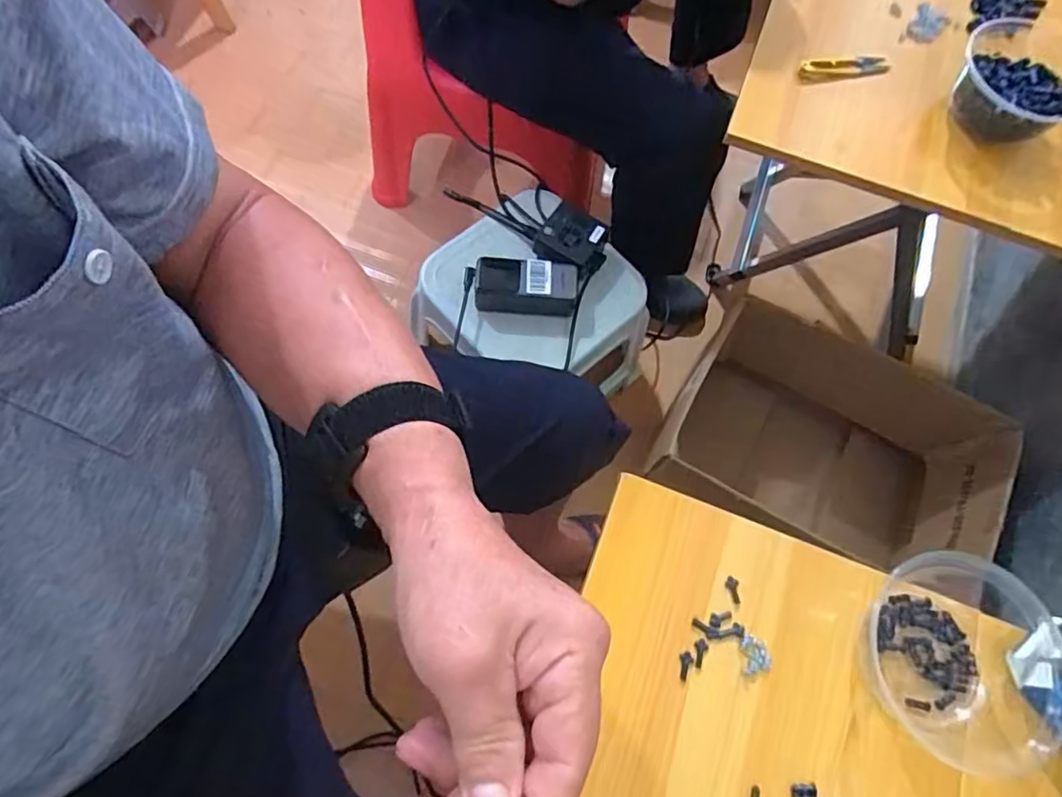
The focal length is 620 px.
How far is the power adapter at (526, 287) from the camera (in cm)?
80.2
